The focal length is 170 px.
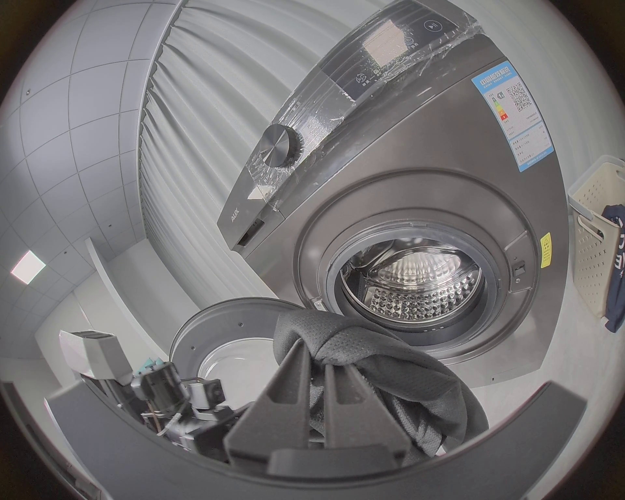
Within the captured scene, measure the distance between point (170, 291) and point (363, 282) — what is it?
164.18 inches

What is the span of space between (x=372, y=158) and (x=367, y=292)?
553 mm

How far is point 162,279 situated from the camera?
2965mm

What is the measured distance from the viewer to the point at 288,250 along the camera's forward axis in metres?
0.326

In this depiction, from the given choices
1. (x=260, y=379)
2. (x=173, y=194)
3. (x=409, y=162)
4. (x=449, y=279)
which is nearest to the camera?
(x=409, y=162)

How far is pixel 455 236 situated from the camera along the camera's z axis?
178 mm

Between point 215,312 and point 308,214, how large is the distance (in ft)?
0.929

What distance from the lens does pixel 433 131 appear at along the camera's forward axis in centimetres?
13.0

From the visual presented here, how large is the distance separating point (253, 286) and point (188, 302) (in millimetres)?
2890

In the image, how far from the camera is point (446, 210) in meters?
0.174

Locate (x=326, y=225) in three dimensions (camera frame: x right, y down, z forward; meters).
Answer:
(0.020, -0.039, 0.268)

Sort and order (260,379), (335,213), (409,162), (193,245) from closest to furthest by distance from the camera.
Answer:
1. (409,162)
2. (335,213)
3. (260,379)
4. (193,245)

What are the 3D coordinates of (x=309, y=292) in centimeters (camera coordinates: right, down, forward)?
(-0.9, 9.8, 38.5)

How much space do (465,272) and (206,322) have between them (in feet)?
2.469

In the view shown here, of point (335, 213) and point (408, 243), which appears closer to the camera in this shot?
point (335, 213)

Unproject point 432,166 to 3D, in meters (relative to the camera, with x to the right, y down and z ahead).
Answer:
(0.132, -0.093, 0.152)

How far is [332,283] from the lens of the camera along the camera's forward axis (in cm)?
32.5

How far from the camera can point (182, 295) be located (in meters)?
3.107

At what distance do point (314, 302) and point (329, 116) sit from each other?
367 mm

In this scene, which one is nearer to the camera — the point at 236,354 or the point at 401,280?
the point at 236,354

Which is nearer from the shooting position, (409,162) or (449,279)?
(409,162)

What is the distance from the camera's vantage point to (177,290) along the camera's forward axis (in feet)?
10.101

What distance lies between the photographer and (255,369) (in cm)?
30.4
